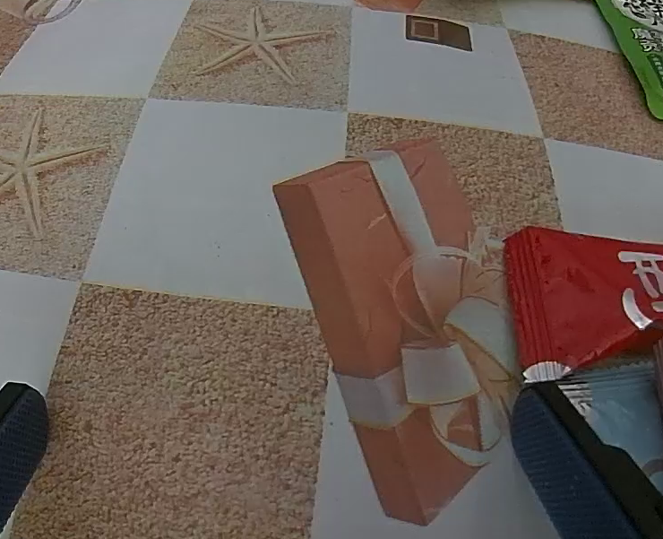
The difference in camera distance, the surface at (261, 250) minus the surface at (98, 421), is 1.0 inches.
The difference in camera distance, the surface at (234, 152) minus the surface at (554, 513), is 2.4 inches.
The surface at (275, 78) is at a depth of 6.6 inches.
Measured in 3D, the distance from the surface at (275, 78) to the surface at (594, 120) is 4.4 inches.
